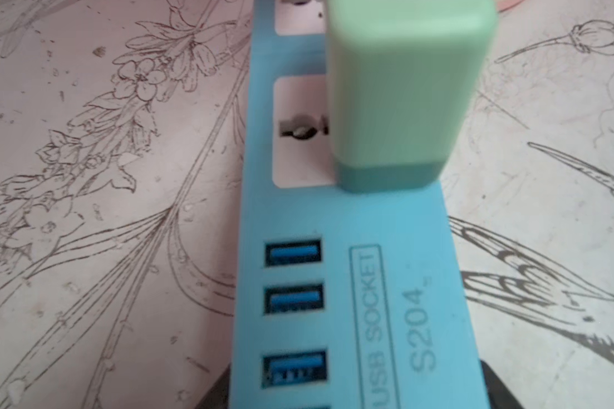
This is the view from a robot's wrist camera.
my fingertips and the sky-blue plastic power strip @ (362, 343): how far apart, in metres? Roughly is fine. 0.03
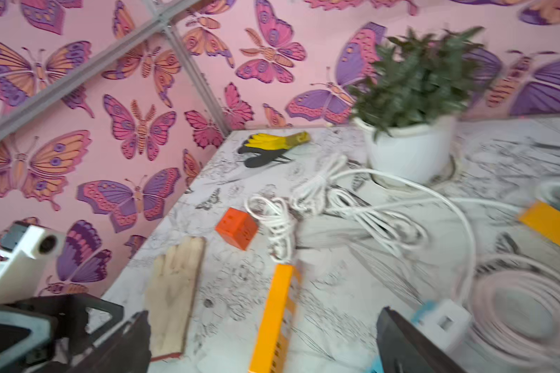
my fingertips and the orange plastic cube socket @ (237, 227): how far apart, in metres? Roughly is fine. 0.40
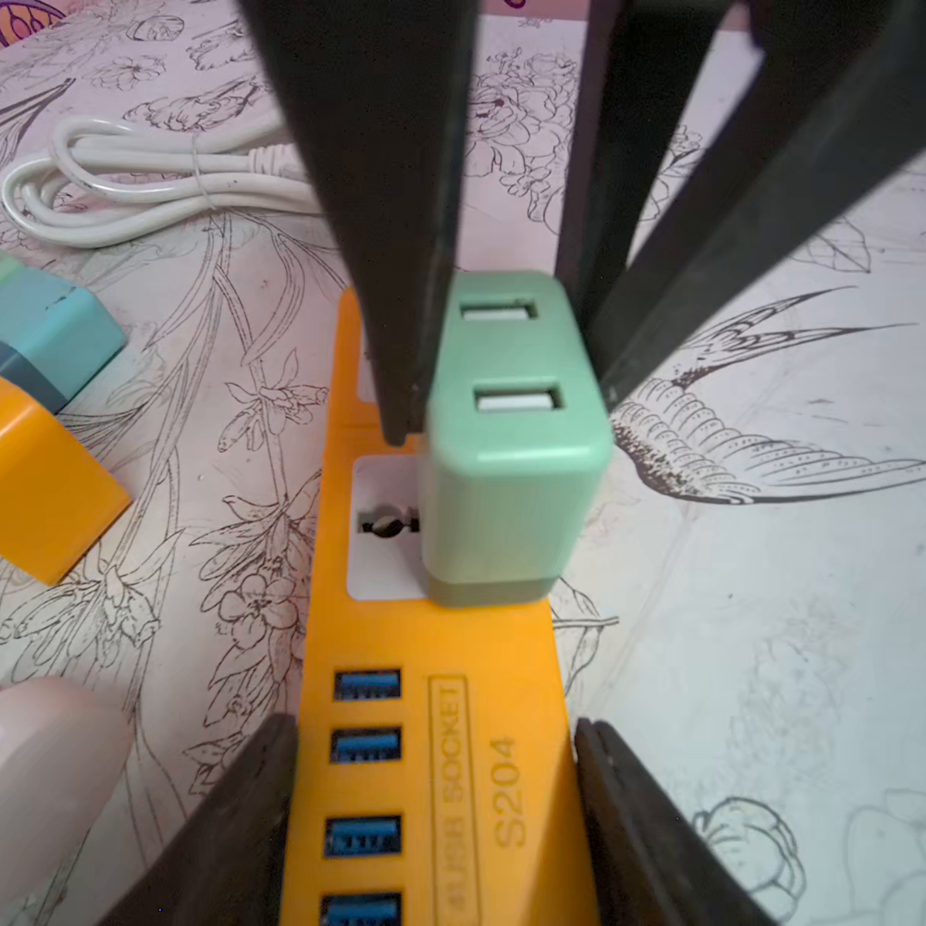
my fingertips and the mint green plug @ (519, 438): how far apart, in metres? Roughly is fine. 0.06
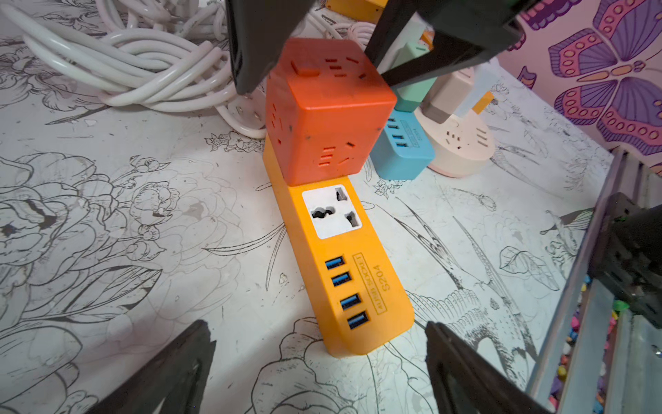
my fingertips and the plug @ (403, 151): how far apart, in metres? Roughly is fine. 0.16
